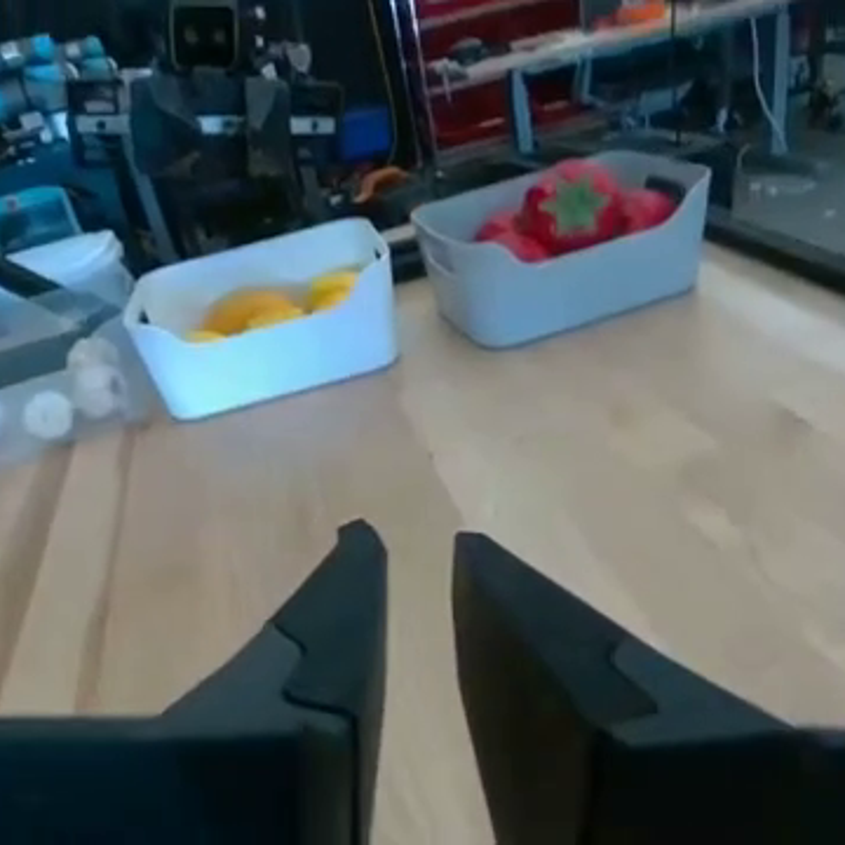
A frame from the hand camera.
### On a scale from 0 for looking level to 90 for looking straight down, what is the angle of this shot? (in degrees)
30°.

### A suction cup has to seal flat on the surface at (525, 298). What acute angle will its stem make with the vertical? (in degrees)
82°.

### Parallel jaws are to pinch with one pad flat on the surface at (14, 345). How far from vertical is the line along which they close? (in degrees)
79°.

